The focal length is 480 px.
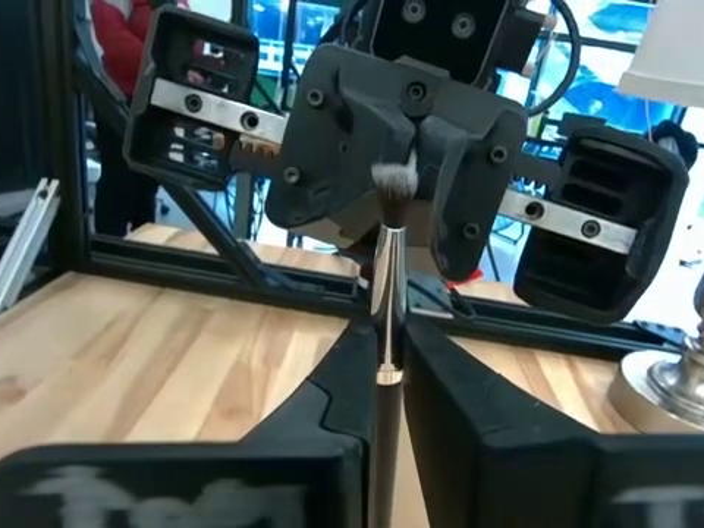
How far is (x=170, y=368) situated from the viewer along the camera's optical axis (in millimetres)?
415

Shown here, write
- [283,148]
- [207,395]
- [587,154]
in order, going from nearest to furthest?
[283,148] < [587,154] < [207,395]

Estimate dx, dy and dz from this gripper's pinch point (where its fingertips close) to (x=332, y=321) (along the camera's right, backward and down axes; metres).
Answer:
(-0.032, -0.423, 0.047)

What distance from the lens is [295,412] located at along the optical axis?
0.064 metres

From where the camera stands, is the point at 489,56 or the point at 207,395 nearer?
the point at 489,56

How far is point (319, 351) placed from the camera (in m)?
0.473

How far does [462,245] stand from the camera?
149 mm

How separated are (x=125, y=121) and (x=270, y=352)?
274 millimetres

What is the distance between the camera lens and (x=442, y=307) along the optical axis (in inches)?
21.54

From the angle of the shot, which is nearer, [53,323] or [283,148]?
[283,148]

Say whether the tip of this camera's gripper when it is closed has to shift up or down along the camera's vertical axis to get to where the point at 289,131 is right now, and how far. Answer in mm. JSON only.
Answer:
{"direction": "up", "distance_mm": 57}

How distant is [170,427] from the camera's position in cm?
35.2

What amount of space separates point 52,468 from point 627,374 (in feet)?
1.685

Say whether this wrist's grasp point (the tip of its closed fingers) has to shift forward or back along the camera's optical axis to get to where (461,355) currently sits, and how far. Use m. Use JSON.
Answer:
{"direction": "back", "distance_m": 0.026}

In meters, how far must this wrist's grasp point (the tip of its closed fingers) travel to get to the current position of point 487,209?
0.059

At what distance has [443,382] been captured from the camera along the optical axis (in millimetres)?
74

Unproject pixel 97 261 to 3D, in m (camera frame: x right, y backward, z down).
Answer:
(-0.293, -0.548, -0.003)

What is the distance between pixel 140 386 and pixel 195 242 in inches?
11.86

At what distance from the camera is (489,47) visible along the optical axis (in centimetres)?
16.8

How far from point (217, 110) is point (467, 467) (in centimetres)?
13.5

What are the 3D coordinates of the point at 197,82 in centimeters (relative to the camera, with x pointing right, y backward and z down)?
(-5.3, -16.2, -6.2)

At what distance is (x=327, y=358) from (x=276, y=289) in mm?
470

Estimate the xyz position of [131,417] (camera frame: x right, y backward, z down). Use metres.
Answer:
(-0.165, -0.355, 0.114)

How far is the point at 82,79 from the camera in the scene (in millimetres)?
470

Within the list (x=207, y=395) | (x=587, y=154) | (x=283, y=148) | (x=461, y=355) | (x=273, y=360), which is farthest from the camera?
(x=273, y=360)

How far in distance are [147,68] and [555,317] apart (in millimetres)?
540

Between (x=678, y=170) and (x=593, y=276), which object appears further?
(x=593, y=276)
